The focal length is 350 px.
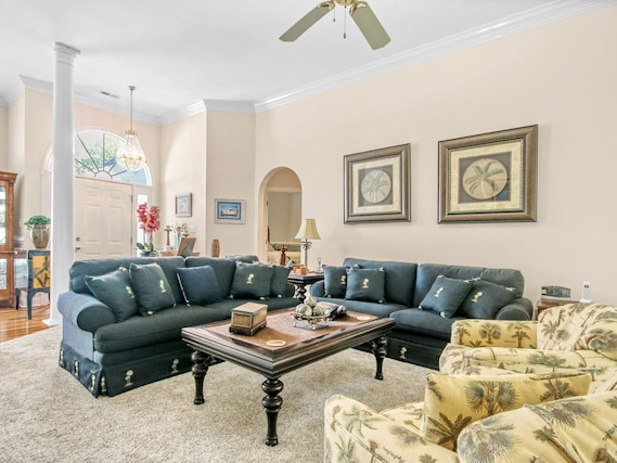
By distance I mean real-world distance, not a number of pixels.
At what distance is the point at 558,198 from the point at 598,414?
130 inches

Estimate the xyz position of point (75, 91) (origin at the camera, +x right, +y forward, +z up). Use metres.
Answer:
(-3.83, 5.78, 2.30)

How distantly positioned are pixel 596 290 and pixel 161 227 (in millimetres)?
6795

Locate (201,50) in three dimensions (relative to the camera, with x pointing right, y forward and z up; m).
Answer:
(-1.36, 4.47, 2.29)

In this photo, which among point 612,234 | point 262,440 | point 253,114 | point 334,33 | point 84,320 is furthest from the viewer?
point 253,114

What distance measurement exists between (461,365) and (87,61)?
5667 mm

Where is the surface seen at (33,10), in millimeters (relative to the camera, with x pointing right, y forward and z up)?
(-2863, 3651, 2299)

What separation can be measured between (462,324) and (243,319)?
4.82 ft

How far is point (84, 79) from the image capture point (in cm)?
535

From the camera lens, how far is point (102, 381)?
8.18 ft

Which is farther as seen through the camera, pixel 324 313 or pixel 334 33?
pixel 334 33

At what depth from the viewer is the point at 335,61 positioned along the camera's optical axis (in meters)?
4.67

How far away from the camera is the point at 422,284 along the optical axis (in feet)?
12.5

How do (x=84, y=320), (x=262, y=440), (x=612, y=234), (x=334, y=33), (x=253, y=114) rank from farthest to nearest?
(x=253, y=114)
(x=334, y=33)
(x=612, y=234)
(x=84, y=320)
(x=262, y=440)

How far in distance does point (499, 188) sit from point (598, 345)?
2.52 meters

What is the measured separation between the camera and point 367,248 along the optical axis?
4874mm

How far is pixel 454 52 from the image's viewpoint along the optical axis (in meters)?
4.12

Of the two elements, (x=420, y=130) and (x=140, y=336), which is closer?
(x=140, y=336)

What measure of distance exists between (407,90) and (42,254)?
17.8 ft

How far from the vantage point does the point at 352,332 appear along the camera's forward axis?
258cm

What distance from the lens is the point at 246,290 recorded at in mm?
3856

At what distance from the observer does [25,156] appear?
5.43 meters
